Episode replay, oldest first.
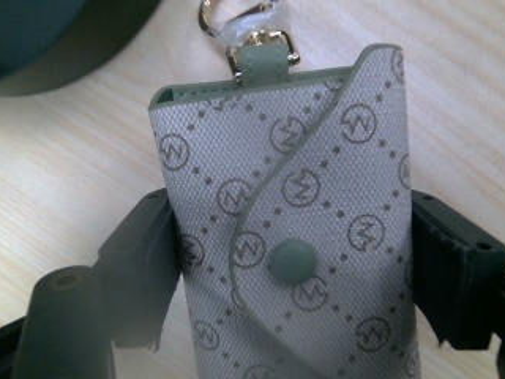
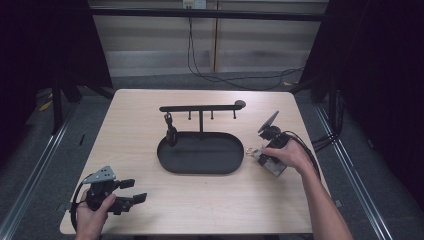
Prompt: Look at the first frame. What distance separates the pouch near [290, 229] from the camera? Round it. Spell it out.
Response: Seven centimetres

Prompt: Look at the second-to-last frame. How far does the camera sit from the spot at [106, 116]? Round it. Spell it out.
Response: Thirteen centimetres

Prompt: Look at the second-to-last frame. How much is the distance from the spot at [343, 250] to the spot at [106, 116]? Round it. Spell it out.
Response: Ten centimetres

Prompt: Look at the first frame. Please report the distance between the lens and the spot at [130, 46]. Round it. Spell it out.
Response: Twelve centimetres

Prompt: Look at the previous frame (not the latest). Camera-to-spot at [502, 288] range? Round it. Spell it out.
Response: Seven centimetres

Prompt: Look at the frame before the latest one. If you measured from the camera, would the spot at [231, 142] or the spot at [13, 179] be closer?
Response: The spot at [231, 142]

